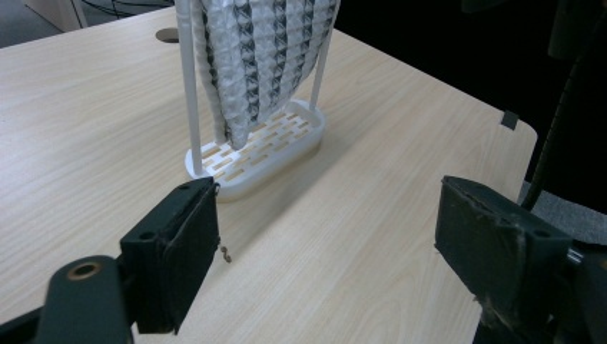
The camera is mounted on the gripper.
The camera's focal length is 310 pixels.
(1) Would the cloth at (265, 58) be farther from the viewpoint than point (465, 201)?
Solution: yes
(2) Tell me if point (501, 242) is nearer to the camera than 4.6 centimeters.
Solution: no
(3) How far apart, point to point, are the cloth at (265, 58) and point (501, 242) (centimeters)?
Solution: Best guess: 18.0 centimeters.
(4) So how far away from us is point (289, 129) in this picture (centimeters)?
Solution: Looks like 35.0 centimeters.
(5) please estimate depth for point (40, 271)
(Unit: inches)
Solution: Somewhere near 8.7 inches.
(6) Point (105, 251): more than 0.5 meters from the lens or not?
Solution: no
